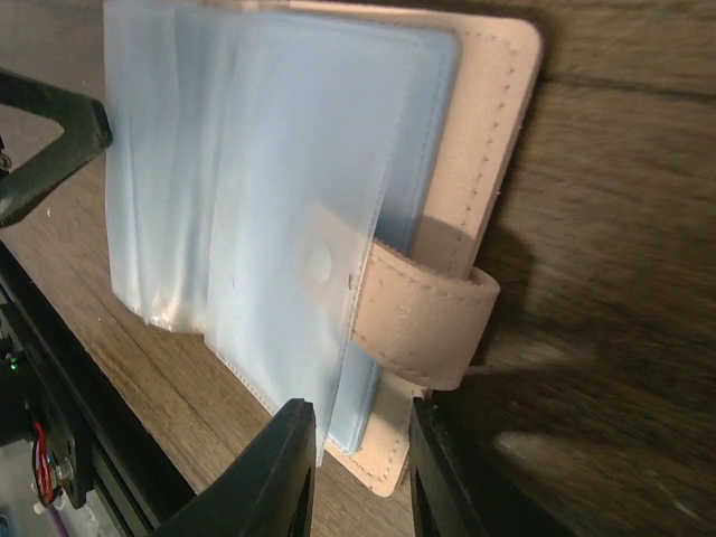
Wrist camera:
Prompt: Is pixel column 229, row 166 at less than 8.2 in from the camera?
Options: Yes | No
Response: Yes

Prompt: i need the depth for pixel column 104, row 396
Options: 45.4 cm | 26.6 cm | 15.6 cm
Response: 26.6 cm

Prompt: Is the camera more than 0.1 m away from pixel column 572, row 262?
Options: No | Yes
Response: No

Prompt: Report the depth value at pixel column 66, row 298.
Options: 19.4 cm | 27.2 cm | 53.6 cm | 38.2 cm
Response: 27.2 cm

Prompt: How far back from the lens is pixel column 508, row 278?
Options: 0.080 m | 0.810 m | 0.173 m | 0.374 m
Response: 0.080 m

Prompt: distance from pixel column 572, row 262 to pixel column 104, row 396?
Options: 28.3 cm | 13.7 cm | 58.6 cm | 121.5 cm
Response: 28.3 cm

